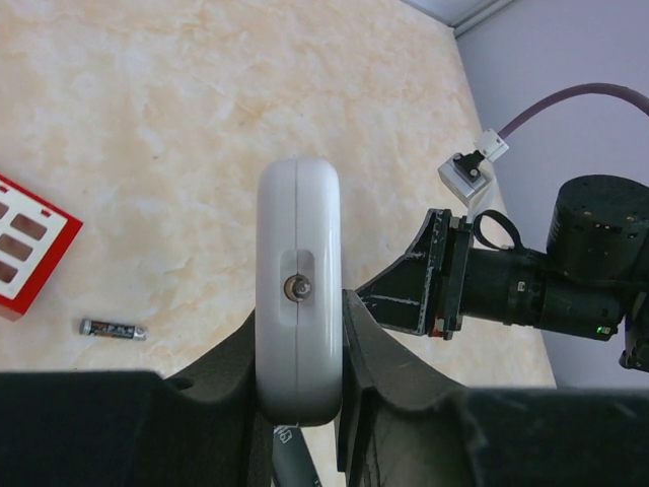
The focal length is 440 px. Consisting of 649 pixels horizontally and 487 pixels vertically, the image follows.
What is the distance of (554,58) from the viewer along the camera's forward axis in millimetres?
780

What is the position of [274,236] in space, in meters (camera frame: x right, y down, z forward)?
(-0.010, -0.001, 0.086)

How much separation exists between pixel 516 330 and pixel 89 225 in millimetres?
641

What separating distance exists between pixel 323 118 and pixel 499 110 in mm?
501

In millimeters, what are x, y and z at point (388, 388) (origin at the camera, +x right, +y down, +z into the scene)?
(11, 25, 75)

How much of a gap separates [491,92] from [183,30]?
0.66 meters

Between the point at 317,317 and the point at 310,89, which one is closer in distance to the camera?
the point at 317,317

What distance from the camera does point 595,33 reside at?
734 mm

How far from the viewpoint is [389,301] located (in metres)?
0.36

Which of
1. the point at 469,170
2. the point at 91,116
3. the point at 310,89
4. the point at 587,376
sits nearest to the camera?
the point at 91,116

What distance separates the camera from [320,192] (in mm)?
88

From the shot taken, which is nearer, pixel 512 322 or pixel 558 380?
pixel 512 322

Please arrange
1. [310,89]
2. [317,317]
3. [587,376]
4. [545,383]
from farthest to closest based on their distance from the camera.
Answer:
[587,376], [545,383], [310,89], [317,317]

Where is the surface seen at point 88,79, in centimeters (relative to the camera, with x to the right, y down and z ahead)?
(-17.7, -12.3, 32.1)

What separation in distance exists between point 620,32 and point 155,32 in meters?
0.72

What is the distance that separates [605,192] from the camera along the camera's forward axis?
0.28 m

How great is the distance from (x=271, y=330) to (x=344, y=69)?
0.53 m

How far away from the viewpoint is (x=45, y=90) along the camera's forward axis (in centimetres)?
29.7

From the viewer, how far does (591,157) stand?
2.465 ft

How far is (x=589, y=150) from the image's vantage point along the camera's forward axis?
75.2cm

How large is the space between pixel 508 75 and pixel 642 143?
0.853 ft

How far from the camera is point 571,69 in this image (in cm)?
76.3

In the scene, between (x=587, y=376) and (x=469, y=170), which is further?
(x=587, y=376)
